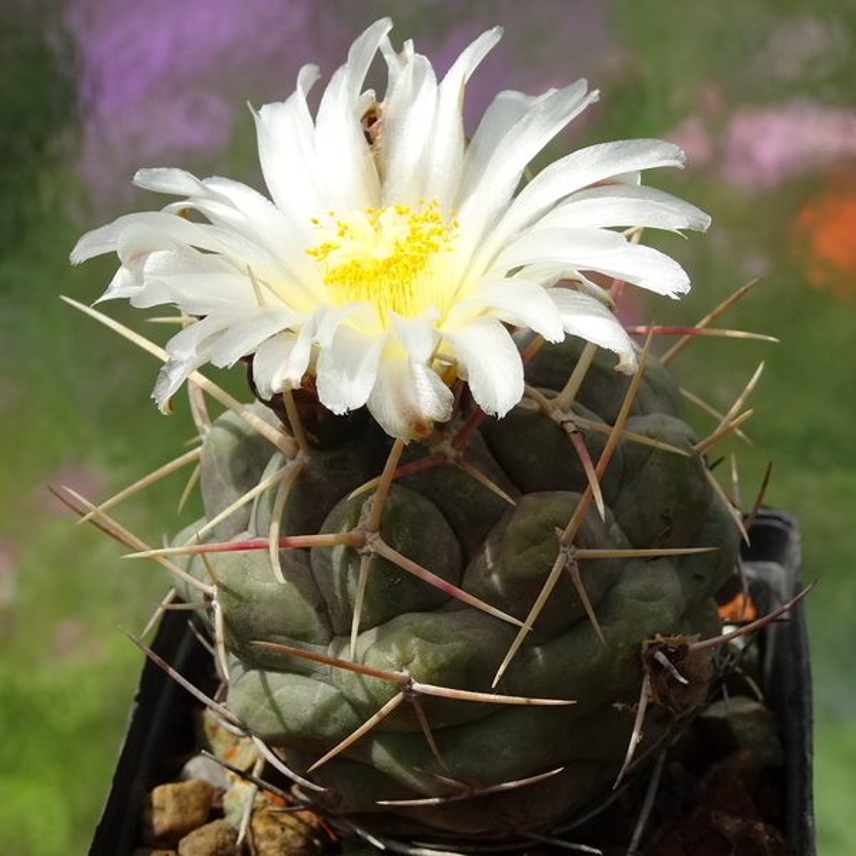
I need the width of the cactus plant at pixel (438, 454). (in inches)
2.7in
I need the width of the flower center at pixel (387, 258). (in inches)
0.6in
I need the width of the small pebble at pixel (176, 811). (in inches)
0.3in
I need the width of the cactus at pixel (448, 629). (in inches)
2.2in
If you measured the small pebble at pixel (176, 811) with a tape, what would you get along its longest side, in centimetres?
1.1cm
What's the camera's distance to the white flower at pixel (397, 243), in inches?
6.8in
